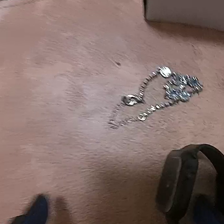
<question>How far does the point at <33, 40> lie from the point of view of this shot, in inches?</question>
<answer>Close to 6.1 in.</answer>
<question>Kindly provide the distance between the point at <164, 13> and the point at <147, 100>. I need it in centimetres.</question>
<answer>7.0 cm or so.</answer>
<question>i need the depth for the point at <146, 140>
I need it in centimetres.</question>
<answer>The depth is 12.8 cm.</answer>
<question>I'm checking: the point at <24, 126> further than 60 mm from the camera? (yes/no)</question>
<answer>yes</answer>
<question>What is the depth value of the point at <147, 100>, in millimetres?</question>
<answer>Roughly 134 mm.</answer>
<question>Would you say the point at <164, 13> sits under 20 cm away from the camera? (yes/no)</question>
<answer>yes</answer>
